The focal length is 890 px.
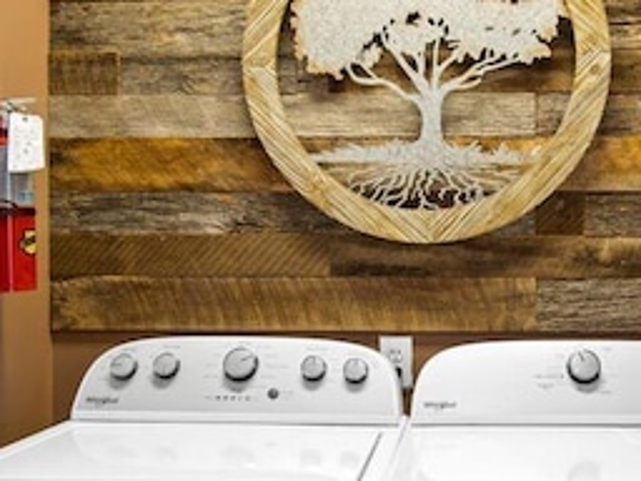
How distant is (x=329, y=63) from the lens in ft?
6.63

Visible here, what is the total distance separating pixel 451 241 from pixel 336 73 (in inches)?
17.9

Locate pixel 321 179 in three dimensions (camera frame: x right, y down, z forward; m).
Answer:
(0.01, -0.14, 2.02)

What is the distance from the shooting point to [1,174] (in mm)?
1822

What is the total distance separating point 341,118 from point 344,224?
0.24 m

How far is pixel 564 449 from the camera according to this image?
1.50 m

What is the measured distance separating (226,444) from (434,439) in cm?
37

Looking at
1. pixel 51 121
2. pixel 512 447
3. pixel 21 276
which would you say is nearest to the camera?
pixel 512 447

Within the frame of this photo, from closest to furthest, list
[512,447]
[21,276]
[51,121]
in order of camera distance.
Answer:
[512,447], [21,276], [51,121]

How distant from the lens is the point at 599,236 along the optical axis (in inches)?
77.4

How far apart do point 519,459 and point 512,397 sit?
0.34m

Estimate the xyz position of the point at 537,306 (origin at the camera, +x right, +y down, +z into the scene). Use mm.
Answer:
(497, 152, 1991)

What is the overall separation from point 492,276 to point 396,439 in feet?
1.74

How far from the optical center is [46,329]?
219 cm

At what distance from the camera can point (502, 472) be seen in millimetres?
1328

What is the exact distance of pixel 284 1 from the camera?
205 centimetres

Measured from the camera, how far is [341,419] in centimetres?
179

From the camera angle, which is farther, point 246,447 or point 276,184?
point 276,184

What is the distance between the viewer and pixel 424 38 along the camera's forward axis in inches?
77.9

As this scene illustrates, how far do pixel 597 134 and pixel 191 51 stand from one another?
955mm

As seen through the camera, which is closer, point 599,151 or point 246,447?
point 246,447

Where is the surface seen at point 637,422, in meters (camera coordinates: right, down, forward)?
(0.62, 0.36, 1.68)

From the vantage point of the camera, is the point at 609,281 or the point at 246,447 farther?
the point at 609,281
